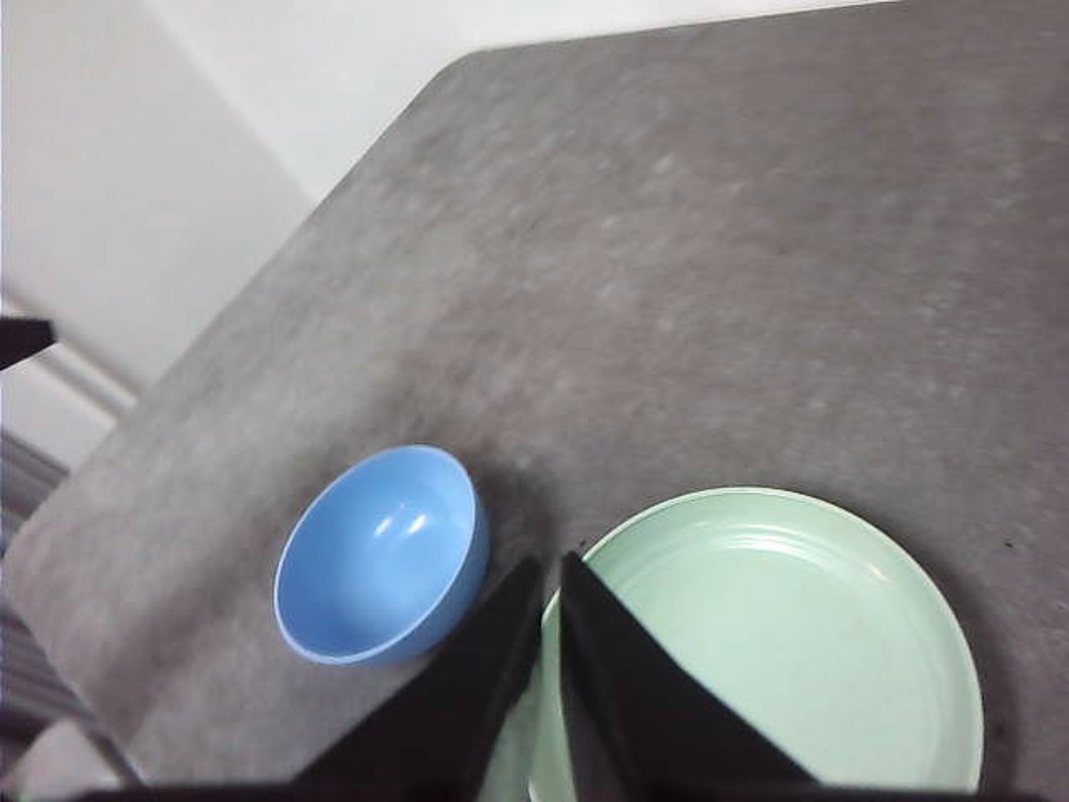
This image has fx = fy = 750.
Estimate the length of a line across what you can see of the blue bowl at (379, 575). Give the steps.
True span ≈ 13.1 cm
Opposite edges: (296, 650), (468, 478)
Span in pixels = √((468 − 296)² + (650 − 478)²) = 243 px
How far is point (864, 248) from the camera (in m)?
0.47
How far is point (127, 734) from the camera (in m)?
0.50
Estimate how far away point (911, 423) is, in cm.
39.2
